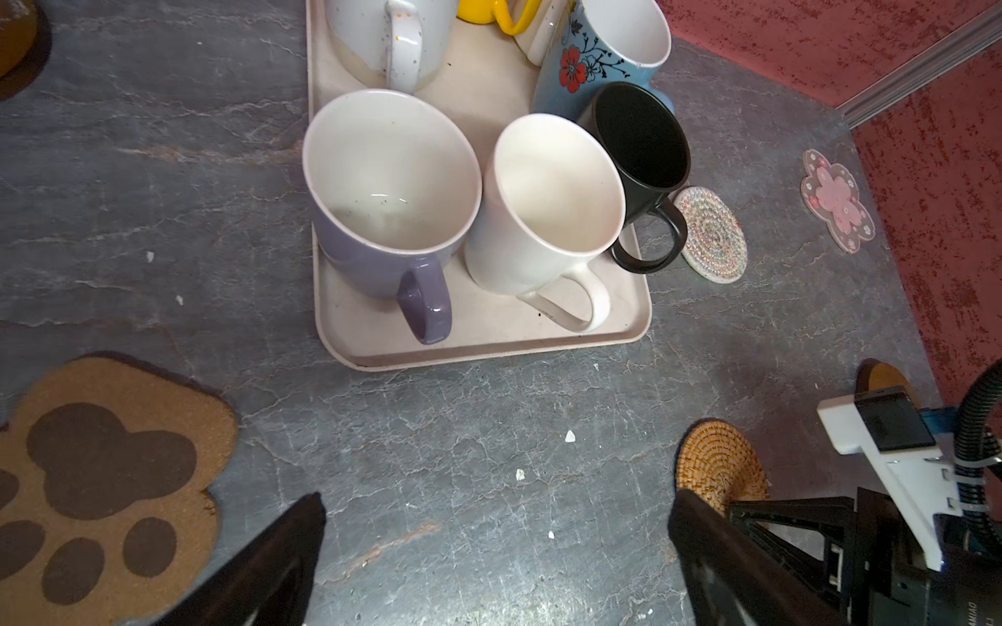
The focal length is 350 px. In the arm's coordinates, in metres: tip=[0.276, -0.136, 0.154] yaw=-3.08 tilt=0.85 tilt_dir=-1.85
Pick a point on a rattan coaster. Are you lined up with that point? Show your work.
Rattan coaster: pixel (718, 468)
Spot straight below the gripper: (412, 468)
Gap right in the picture ~ 0.262 m
Gap up in the picture ~ -0.008 m
Picture right, in the arm's axes = (cos(yaw), sin(yaw)) = (cos(-3.08), sin(-3.08)) = (-0.998, -0.062)
Picture up, in the arm's axes = (-sin(yaw), cos(yaw)) = (0.062, -0.998)
Move = gap right * picture right + gap up * picture up = 0.262 * (-0.998, -0.062) + (-0.008) * (0.062, -0.998) = (-0.262, -0.008) m
Goal = tip + move = (0.276, -0.136) + (-0.262, -0.008) = (0.014, -0.144) m
Distance to move = sqrt((-0.262)**2 + (-0.008)**2) = 0.262 m
Lined up (within 0.02 m)? 0.262 >= 0.02, so no
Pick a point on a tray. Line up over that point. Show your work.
Tray: pixel (481, 87)
Spot straight below the gripper: (412, 468)
Gap right in the picture ~ 0.040 m
Gap up in the picture ~ 0.301 m
Picture right, in the arm's axes = (cos(yaw), sin(yaw)) = (cos(-3.08), sin(-3.08)) = (-0.998, -0.062)
Picture up, in the arm's axes = (-sin(yaw), cos(yaw)) = (0.062, -0.998)
Move = gap right * picture right + gap up * picture up = 0.040 * (-0.998, -0.062) + 0.301 * (0.062, -0.998) = (-0.021, -0.303) m
Goal = tip + move = (0.276, -0.136) + (-0.021, -0.303) = (0.255, -0.439) m
Distance to move = sqrt((-0.021)**2 + (-0.303)**2) = 0.304 m
Already lined up (within 0.02 m)? 0.304 >= 0.02, so no
